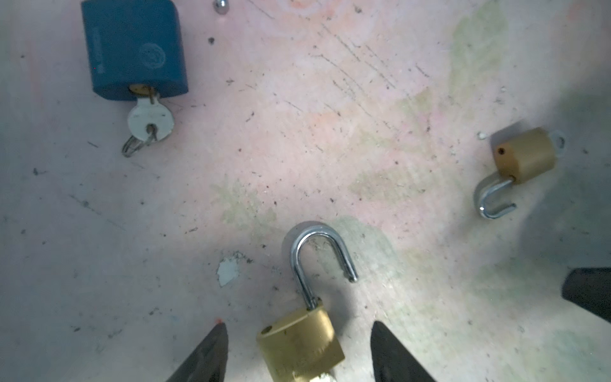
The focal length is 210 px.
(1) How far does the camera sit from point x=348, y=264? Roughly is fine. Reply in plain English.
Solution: 4 inches from the camera.
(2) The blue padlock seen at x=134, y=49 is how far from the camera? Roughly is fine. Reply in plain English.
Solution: Roughly 4 inches from the viewpoint.
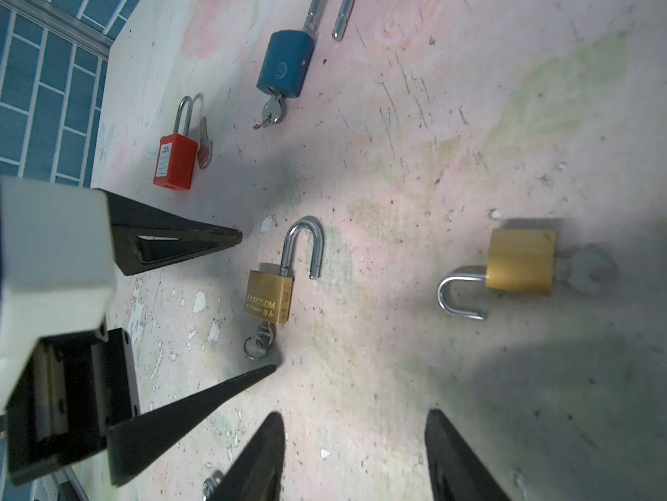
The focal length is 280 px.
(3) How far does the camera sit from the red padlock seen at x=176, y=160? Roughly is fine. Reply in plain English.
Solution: 11 inches from the camera.
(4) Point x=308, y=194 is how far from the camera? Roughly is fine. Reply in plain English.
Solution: Roughly 7 inches from the viewpoint.
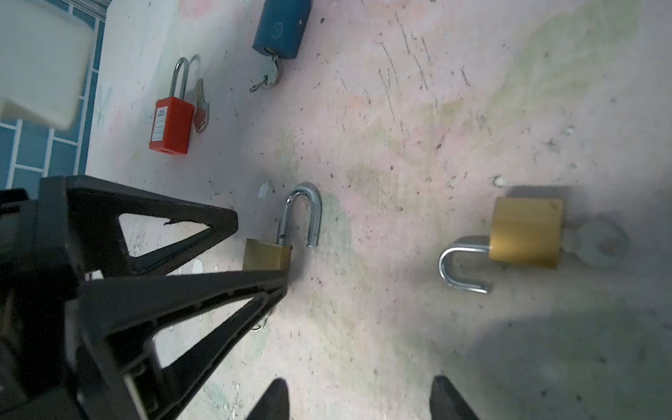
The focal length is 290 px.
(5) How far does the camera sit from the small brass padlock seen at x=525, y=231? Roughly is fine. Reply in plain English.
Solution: 3 inches from the camera.
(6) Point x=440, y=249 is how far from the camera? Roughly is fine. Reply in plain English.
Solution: Roughly 5 inches from the viewpoint.
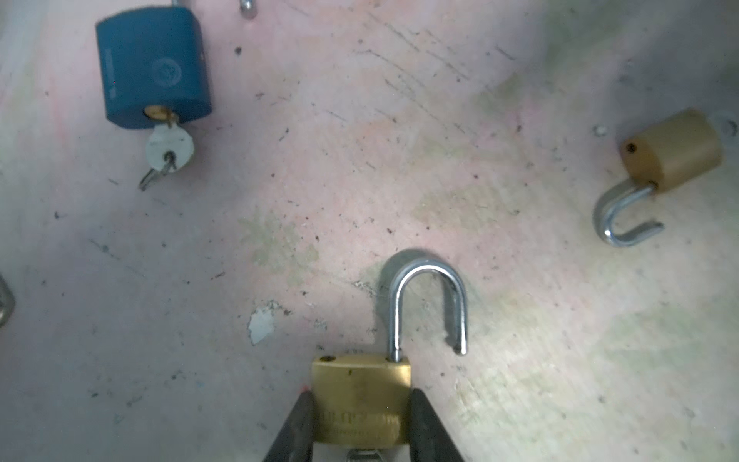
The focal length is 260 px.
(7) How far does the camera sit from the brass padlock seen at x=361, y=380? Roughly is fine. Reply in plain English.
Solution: 3 inches from the camera.
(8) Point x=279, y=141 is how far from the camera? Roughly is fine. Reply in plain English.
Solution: Roughly 4 inches from the viewpoint.
